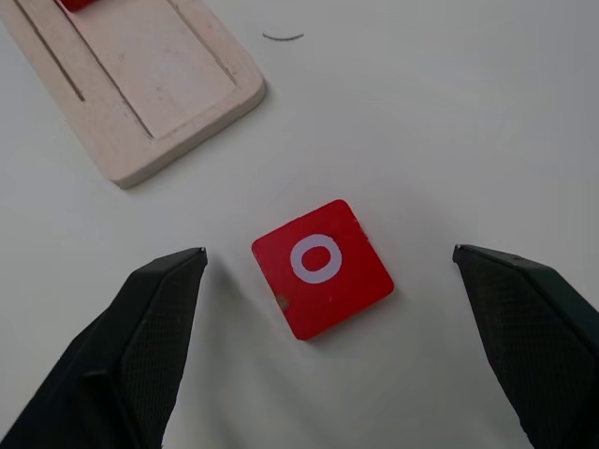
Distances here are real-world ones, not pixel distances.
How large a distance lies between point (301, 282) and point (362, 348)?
27 mm

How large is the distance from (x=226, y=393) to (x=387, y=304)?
0.05 metres

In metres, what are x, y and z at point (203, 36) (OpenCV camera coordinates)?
(-0.033, -0.067, 0.132)

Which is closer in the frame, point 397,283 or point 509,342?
point 509,342

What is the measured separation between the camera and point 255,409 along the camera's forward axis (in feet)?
0.33

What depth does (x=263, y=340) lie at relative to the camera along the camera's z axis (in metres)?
0.11

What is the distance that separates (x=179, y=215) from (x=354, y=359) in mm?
72

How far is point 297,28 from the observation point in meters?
0.14

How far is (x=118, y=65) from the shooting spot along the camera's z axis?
0.13 metres

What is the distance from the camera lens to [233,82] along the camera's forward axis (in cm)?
12.8

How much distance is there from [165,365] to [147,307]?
14 millimetres

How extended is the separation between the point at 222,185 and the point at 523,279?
9.1cm

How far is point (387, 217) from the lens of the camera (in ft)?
0.38

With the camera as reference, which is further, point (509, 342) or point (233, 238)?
point (233, 238)

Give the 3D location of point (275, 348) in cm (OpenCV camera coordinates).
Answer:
(-0.6, 3.6, 10.6)

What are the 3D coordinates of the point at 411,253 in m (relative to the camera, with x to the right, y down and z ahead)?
(0.035, 0.009, 0.111)

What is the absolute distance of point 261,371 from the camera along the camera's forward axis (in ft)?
0.34

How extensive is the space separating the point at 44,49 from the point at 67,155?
0.133ft

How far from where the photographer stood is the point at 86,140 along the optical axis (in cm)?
12.4

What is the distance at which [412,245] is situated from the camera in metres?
0.11

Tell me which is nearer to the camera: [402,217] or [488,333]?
[488,333]
